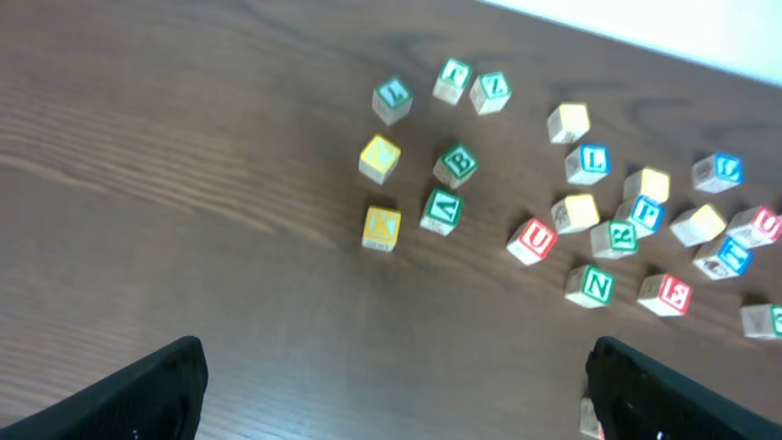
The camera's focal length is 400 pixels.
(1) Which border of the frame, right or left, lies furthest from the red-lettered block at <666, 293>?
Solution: Left.
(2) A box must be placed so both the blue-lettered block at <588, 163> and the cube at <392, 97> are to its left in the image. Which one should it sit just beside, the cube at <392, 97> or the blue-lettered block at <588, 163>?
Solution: The blue-lettered block.
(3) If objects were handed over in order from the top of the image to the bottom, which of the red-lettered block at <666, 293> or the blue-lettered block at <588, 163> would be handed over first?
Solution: The blue-lettered block.
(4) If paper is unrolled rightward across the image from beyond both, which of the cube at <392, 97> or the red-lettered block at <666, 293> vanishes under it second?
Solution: The red-lettered block.
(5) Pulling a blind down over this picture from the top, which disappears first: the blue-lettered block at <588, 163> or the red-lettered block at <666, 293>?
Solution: The blue-lettered block.
